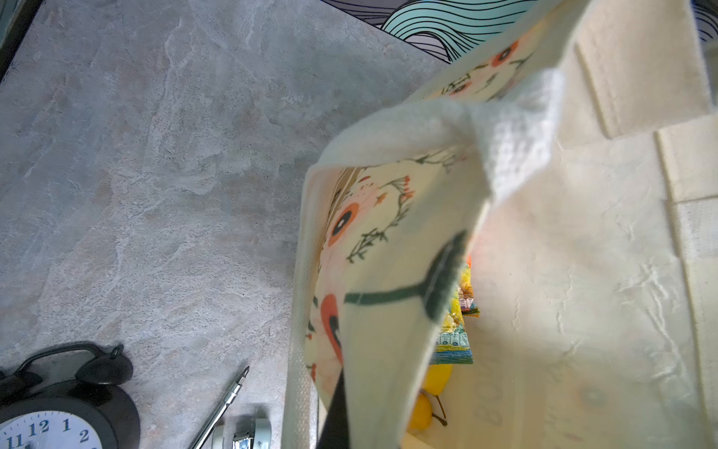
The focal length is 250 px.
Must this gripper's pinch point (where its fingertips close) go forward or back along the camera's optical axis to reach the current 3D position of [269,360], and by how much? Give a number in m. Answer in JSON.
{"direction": "forward", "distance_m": 0.185}

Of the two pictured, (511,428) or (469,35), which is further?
(469,35)

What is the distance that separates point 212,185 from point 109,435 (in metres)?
0.224

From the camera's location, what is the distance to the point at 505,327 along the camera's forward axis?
0.909 ft

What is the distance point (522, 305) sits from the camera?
27.3 centimetres

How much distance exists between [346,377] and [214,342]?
255 millimetres

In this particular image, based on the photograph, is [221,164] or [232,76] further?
[232,76]

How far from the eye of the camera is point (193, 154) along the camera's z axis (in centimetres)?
29.5

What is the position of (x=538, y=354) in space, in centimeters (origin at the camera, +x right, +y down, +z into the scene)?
(19.1, 12.0, 25.8)

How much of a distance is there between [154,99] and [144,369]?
274mm

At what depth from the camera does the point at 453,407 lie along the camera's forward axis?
10.88 inches

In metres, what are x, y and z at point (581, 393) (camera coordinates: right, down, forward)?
(0.212, 0.141, 0.233)

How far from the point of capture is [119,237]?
254 mm

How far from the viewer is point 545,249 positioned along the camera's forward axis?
0.264m

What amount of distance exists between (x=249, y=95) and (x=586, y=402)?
48.5 centimetres

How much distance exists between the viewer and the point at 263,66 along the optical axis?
0.353 metres

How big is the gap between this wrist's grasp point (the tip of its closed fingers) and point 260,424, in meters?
0.218

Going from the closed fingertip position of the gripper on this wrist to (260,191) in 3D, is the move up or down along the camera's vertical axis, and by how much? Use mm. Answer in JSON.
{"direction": "up", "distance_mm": 96}

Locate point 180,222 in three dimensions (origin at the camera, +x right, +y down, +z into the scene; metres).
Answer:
(-0.190, -0.008, 0.276)

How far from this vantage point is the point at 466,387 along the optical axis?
0.277 metres

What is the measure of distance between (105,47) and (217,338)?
1.091 feet

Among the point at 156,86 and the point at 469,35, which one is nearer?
the point at 156,86

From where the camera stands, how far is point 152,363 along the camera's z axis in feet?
0.794

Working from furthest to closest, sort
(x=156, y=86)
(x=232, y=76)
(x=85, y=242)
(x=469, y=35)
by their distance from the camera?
1. (x=469, y=35)
2. (x=232, y=76)
3. (x=156, y=86)
4. (x=85, y=242)

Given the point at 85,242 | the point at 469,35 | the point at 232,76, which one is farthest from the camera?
the point at 469,35

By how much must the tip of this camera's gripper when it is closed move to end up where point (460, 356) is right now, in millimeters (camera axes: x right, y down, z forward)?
(100, 58, 138)

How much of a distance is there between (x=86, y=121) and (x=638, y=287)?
0.552 m
